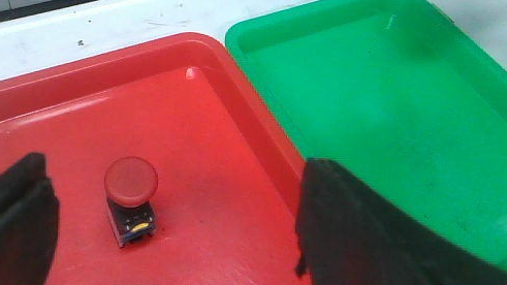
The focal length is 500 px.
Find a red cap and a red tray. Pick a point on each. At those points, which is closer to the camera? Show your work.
Red cap: at (132, 178), depth ≈ 35.8 cm
Red tray: at (170, 102), depth ≈ 50.0 cm
Comparison: 35.8 < 50.0
Answer: red cap
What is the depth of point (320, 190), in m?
0.103
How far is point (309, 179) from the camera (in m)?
0.109
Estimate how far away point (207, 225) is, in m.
0.417
